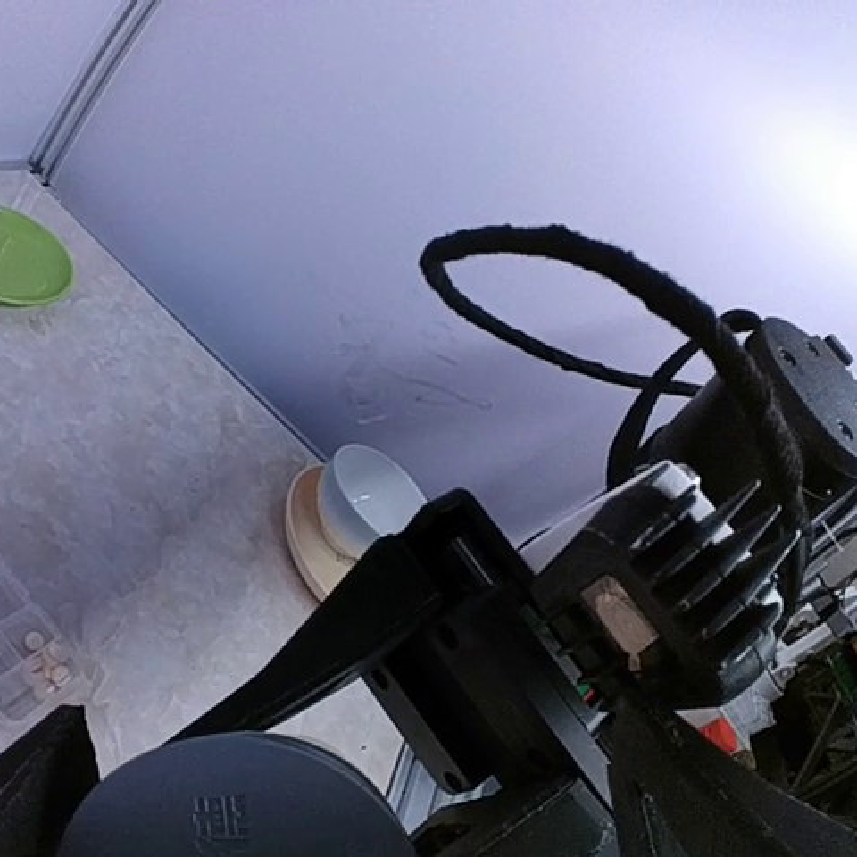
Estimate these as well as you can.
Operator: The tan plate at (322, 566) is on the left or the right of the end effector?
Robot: Easy: left.
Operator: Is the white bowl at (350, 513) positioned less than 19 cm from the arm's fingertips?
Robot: No
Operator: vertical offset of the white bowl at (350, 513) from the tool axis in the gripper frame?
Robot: It's 20.6 cm down in the gripper's frame.
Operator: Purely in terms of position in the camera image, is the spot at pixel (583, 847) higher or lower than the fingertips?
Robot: The spot at pixel (583, 847) is lower in the camera image.
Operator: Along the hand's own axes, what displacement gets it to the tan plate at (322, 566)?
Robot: It's 2.0 cm left, 24.9 cm down and 36.1 cm forward in the gripper's frame.
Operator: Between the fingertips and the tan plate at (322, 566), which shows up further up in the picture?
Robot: The tan plate at (322, 566) is further up in the picture.
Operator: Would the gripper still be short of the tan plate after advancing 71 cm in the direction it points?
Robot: No
